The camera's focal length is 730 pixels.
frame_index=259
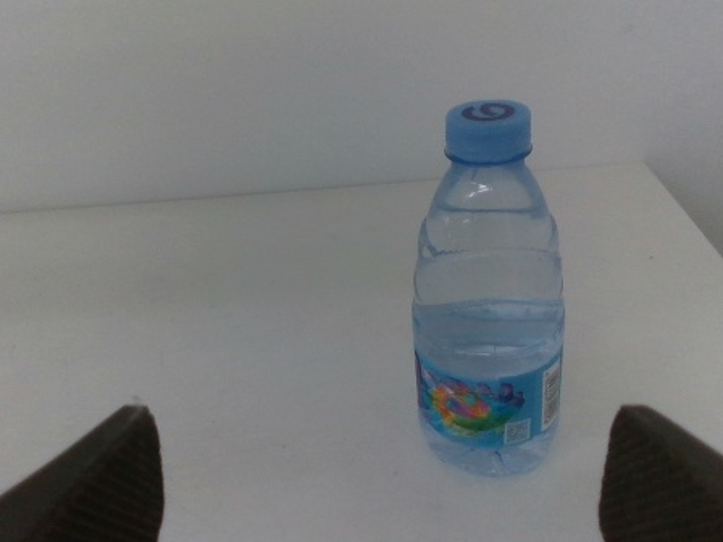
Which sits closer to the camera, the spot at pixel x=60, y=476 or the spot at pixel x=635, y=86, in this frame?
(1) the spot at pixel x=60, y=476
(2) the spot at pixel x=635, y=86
(1) the spot at pixel x=60, y=476

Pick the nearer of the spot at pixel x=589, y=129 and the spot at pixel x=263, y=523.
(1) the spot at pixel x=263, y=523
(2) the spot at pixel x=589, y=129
(1) the spot at pixel x=263, y=523

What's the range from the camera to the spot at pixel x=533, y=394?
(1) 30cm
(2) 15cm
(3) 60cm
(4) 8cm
(1) 30cm

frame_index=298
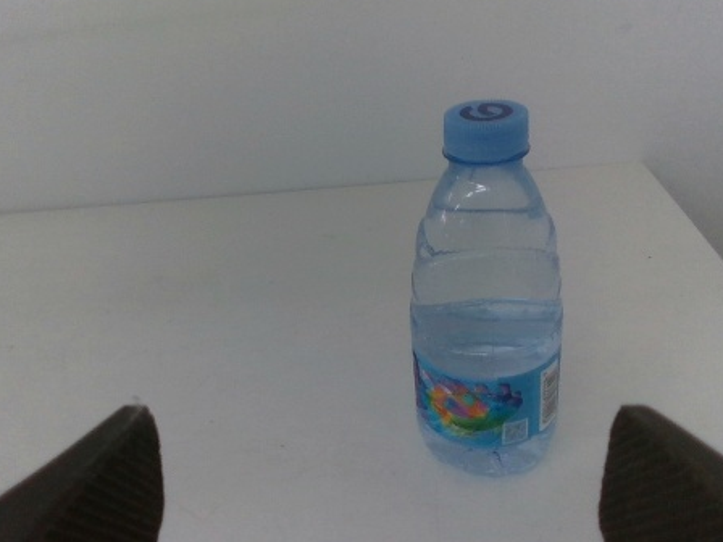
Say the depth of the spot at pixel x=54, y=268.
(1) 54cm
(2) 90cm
(1) 54cm

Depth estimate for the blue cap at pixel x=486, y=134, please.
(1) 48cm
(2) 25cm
(2) 25cm

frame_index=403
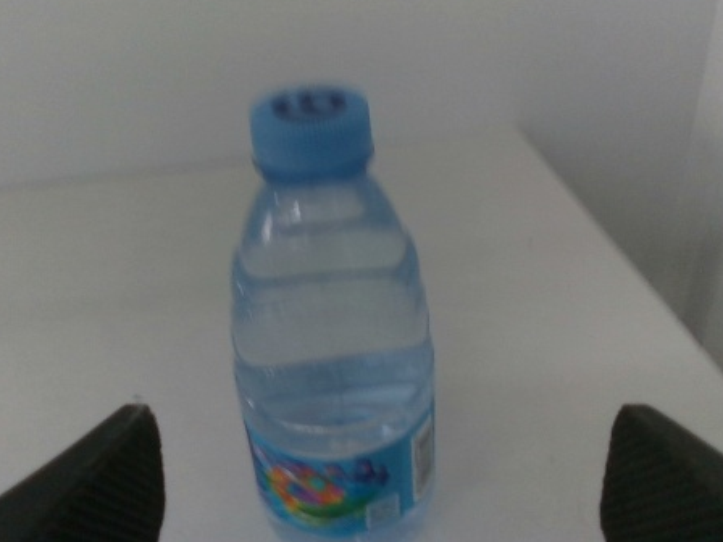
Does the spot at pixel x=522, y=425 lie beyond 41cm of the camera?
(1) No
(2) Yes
(1) No

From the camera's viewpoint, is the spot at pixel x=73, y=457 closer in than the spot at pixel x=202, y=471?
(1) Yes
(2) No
(1) Yes

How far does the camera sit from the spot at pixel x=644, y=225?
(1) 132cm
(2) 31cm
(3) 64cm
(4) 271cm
(3) 64cm

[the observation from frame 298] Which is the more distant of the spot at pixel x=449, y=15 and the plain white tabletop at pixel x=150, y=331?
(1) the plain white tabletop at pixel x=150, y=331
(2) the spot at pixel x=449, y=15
(2) the spot at pixel x=449, y=15

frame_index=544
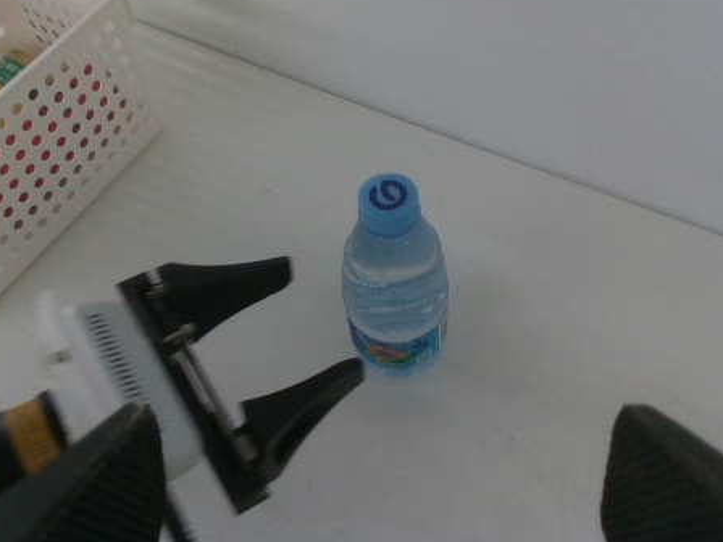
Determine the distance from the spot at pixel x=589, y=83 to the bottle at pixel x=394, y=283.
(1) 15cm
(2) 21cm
(2) 21cm

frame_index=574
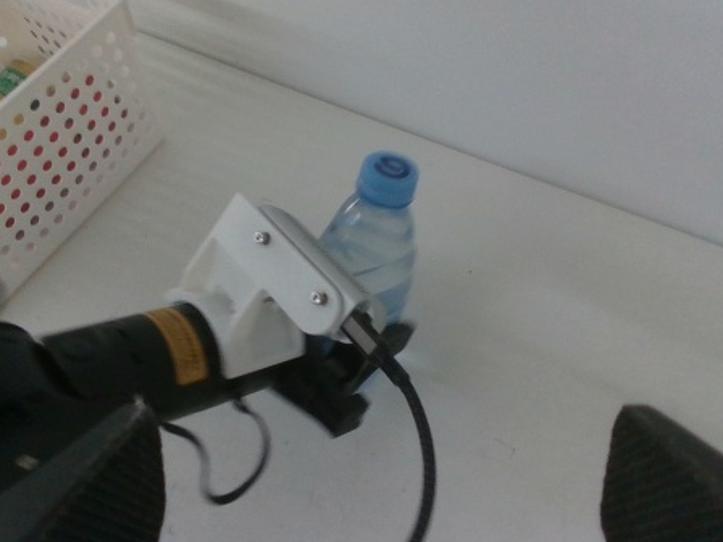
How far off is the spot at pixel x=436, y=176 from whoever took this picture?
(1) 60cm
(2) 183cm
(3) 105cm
(1) 60cm

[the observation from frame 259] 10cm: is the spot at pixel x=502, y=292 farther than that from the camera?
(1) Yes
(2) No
(1) Yes

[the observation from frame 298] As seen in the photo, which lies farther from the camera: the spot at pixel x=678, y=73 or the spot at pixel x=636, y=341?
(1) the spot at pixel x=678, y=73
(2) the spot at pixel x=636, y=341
(1) the spot at pixel x=678, y=73

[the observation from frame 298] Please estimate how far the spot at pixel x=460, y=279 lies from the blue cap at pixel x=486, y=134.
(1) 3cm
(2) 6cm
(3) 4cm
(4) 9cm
(2) 6cm

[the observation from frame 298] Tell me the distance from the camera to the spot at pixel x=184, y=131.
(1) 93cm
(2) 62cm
(2) 62cm

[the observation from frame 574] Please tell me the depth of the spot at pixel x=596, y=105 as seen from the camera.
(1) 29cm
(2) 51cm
(2) 51cm

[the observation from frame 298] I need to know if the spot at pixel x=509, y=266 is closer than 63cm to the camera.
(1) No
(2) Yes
(2) Yes

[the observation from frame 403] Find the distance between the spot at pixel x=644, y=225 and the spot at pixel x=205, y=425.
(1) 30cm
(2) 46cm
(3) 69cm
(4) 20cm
(2) 46cm

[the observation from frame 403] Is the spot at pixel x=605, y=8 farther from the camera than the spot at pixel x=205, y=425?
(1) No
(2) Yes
(2) Yes

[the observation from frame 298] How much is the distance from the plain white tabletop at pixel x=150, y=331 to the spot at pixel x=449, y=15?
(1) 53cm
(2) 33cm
(2) 33cm

